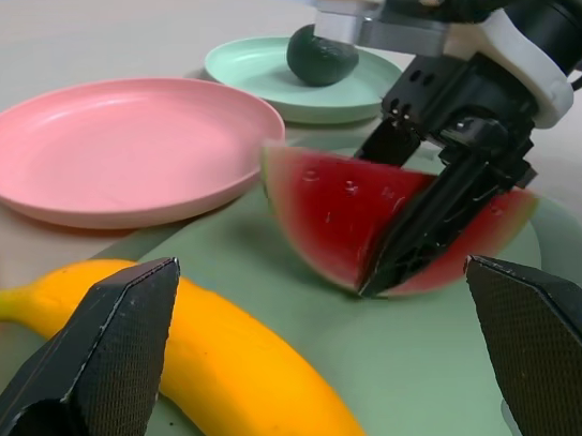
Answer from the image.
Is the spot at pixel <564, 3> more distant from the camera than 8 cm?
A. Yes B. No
A

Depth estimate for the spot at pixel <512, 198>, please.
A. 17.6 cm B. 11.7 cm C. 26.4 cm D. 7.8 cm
A

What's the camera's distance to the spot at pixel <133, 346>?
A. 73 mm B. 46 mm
A

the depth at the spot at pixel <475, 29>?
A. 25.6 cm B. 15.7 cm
B

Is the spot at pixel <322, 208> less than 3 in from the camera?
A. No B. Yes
A

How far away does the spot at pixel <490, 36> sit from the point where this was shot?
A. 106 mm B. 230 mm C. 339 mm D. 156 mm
D

